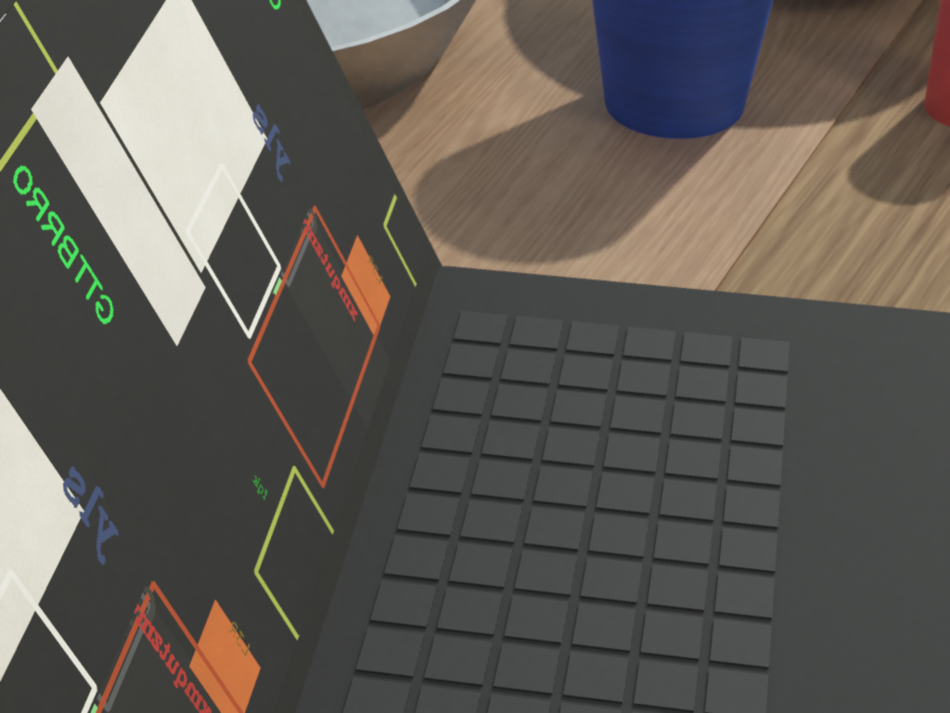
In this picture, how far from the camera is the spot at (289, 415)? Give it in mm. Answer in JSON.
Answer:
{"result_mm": 546}
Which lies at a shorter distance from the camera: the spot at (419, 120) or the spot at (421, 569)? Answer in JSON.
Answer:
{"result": "spot at (421, 569)"}
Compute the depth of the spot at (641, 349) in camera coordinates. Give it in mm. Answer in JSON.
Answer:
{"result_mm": 635}
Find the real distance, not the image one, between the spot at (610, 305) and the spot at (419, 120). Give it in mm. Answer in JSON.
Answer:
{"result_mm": 162}
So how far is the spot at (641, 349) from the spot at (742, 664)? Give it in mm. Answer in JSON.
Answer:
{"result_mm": 143}
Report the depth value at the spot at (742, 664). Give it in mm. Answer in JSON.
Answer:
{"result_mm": 523}
